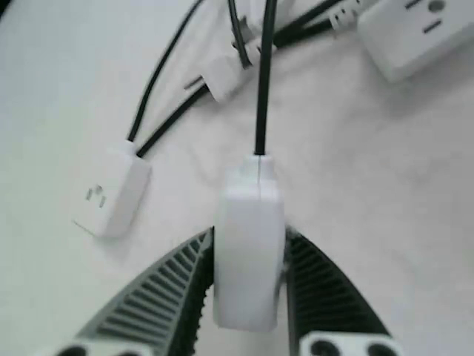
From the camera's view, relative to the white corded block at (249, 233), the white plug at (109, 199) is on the left.
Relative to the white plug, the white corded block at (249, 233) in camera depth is closer.
